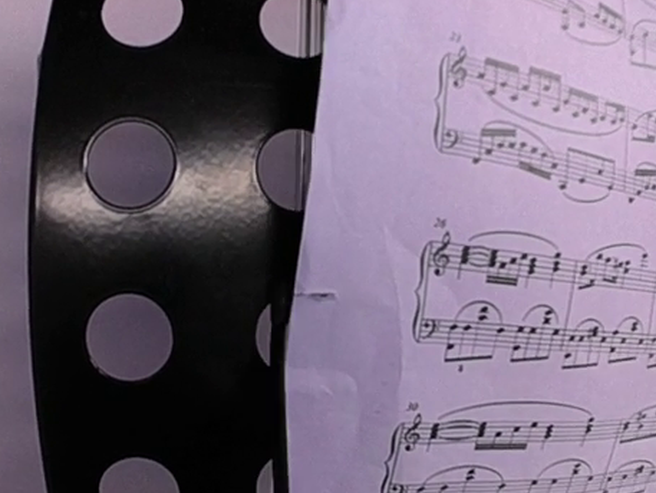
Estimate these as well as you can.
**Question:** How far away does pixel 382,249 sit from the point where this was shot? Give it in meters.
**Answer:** About 0.126 m.

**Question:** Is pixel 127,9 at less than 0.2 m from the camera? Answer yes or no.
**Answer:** Yes.

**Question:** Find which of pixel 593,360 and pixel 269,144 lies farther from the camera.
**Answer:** Pixel 593,360.

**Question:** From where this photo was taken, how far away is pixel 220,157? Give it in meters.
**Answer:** About 0.111 m.

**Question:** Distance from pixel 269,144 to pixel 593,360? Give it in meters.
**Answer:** About 0.115 m.

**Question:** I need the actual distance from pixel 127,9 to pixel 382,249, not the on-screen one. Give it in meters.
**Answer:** About 0.089 m.

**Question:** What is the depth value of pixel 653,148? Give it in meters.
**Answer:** About 0.137 m.

